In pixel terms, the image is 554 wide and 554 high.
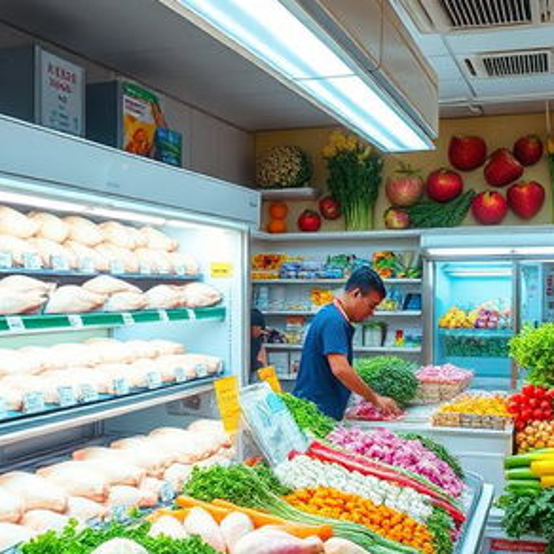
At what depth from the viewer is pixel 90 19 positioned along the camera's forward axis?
19.6ft

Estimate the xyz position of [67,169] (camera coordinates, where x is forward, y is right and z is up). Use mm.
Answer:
(3306, -761, 385)

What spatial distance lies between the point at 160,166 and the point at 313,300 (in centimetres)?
569

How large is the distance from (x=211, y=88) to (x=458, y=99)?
2.44 m

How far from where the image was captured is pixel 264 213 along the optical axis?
982 cm

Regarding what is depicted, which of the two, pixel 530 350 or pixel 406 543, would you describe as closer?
pixel 406 543

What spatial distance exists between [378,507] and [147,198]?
1.59 meters

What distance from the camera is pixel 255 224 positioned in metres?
4.96

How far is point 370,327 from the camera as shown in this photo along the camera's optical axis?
30.5ft

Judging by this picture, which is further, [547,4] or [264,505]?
[547,4]

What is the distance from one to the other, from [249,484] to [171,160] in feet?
12.6

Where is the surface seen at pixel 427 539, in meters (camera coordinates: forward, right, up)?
(3.32, 0.57, -0.99)

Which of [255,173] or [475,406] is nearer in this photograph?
[475,406]

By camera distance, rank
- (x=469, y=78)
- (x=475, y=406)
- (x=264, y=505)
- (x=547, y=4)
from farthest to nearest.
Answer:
(x=469, y=78) → (x=475, y=406) → (x=547, y=4) → (x=264, y=505)

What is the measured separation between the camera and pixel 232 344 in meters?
4.97

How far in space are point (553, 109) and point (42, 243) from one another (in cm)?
711

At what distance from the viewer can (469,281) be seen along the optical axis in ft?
30.3

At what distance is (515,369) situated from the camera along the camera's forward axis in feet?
25.8

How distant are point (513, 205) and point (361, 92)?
16.8 feet

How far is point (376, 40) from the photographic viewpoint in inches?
181

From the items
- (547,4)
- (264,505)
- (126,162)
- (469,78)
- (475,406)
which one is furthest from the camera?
(469,78)

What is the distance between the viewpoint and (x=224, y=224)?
15.5 ft

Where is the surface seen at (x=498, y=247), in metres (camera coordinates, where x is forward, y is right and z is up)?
(8.58, 2.09, 0.27)
